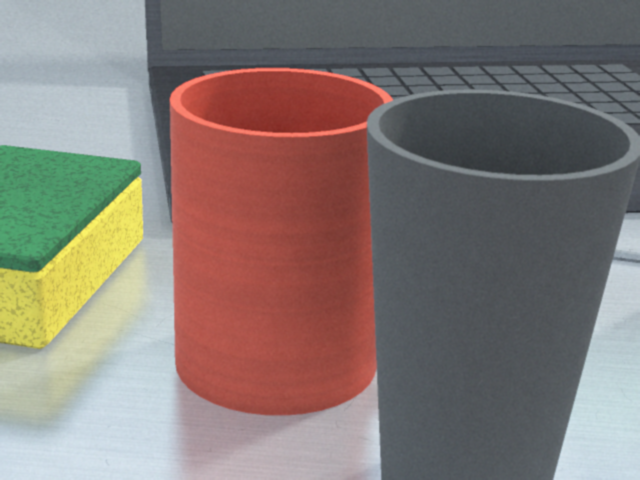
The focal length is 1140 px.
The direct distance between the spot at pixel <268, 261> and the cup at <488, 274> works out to 91 millimeters.
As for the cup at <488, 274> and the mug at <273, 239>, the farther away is the mug.
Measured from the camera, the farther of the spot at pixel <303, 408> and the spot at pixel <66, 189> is the spot at pixel <66, 189>.
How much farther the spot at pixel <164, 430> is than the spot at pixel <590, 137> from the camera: 50 millimeters.
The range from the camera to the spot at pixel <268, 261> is 339 millimeters.
